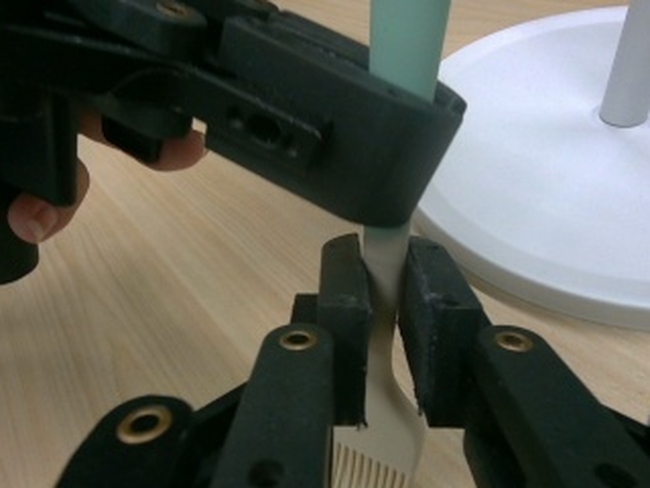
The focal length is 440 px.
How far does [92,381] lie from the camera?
0.611 feet

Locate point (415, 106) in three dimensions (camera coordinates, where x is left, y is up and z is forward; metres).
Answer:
(-0.014, 0.021, 0.068)

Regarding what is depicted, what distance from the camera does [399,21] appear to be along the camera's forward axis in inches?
2.48

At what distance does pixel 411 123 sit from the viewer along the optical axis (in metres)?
0.070

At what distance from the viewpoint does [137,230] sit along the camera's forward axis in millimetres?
245

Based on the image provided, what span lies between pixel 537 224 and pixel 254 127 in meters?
0.129

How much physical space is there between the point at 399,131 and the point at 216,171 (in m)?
0.207

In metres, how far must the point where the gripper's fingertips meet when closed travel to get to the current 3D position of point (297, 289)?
0.083

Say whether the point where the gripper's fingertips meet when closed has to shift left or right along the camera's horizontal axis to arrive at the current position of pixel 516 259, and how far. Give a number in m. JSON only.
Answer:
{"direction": "right", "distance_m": 0.057}

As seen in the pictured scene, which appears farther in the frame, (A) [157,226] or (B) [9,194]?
(A) [157,226]

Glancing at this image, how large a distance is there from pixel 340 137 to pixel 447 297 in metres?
0.033

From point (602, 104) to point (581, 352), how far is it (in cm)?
11.8

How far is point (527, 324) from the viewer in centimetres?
15.3

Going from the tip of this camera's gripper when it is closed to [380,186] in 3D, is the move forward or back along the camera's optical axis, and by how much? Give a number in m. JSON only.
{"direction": "back", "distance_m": 0.034}

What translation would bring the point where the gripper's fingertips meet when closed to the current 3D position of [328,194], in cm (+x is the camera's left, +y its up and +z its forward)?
(1.3, 1.6, -2.8)

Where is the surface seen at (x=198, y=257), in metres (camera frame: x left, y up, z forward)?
(0.062, -0.006, 0.219)

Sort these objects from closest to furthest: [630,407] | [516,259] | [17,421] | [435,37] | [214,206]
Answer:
[435,37]
[630,407]
[516,259]
[17,421]
[214,206]

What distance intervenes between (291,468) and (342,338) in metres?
0.028

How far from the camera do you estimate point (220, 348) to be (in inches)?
7.09

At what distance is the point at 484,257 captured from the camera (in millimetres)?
162

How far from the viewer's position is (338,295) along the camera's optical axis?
0.074 meters

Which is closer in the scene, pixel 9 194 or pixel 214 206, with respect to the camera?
pixel 9 194

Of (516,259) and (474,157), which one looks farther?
(474,157)

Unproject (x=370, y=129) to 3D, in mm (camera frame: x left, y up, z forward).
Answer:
(-8, 19, 73)

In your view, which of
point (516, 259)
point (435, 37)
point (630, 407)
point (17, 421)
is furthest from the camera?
point (17, 421)

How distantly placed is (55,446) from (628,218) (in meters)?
0.232

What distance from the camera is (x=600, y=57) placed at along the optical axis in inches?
8.81
